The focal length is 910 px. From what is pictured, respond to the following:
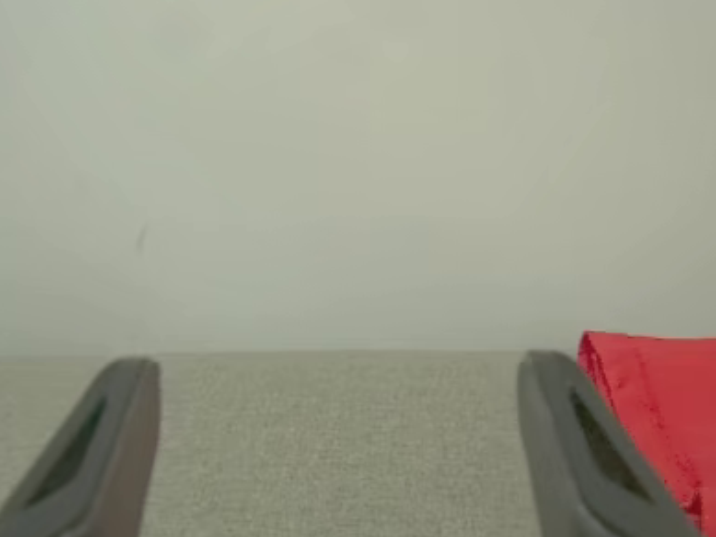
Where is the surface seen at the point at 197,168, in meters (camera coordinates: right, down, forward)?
(-0.097, -0.060, 0.551)

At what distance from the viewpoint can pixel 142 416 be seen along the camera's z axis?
0.098 meters

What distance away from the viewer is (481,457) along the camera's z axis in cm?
33.7

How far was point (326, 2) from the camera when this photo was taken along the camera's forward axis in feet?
1.674

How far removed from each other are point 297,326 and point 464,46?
20.1 cm

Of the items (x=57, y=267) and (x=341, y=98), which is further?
(x=57, y=267)

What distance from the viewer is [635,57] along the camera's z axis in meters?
0.505

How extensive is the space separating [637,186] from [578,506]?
47.2 centimetres

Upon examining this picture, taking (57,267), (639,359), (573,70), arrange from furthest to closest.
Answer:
(57,267), (573,70), (639,359)

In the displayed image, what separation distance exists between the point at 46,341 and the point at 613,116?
0.389 m

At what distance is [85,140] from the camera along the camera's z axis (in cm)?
55.1

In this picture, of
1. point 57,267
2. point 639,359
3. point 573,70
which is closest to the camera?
point 639,359

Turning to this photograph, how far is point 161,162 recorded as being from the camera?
1.812 ft

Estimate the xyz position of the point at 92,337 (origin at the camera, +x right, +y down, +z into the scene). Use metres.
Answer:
(-0.178, 0.046, 0.601)

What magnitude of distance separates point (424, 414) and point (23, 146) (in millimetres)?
326

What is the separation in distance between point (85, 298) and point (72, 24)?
170 millimetres

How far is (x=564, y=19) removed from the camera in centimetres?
50.1

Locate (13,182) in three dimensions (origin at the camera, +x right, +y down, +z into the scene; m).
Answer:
(-0.213, -0.053, 0.565)

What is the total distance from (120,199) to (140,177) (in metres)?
0.020

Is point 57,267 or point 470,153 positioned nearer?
point 470,153

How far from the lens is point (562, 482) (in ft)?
0.291

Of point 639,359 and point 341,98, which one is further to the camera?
point 341,98

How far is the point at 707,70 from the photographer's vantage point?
1.654 ft
